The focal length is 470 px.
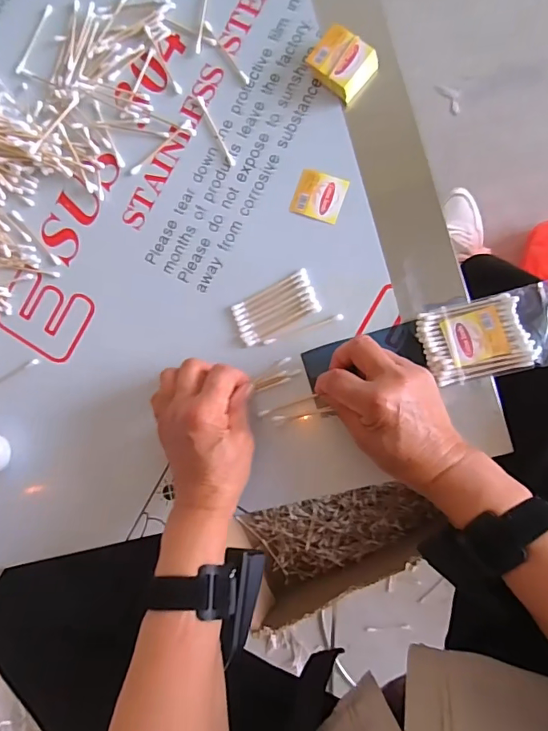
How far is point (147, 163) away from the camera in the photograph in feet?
1.450

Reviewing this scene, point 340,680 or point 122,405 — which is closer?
point 122,405

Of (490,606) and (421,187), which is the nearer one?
(490,606)

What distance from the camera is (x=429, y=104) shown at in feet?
2.834

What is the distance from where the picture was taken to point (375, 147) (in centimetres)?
41.0

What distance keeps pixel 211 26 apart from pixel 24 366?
1.196ft

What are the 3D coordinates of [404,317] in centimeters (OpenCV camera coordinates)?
(11.1, -4.0, 39.9)

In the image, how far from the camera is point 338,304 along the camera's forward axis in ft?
1.351

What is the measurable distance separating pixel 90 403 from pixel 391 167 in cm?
34.9

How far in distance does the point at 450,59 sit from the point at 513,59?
0.358 feet

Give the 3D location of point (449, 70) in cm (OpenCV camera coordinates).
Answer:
(32.0, -53.9, 85.7)

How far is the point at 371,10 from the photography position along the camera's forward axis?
0.410 m

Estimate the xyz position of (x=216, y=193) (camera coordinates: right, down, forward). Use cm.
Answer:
(-5.3, -15.8, 43.1)

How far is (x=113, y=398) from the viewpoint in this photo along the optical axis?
0.447 m

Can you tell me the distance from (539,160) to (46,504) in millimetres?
919

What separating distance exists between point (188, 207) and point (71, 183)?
11.9 cm

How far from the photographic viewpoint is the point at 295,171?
1.375 feet

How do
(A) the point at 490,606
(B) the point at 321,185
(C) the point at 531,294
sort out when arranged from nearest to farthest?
1. (A) the point at 490,606
2. (C) the point at 531,294
3. (B) the point at 321,185

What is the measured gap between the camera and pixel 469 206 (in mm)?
781

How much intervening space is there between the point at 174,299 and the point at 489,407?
0.290m

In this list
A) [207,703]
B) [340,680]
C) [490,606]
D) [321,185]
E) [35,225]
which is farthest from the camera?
[340,680]

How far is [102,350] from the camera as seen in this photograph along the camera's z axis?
0.448 metres

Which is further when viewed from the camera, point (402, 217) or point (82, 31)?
point (82, 31)
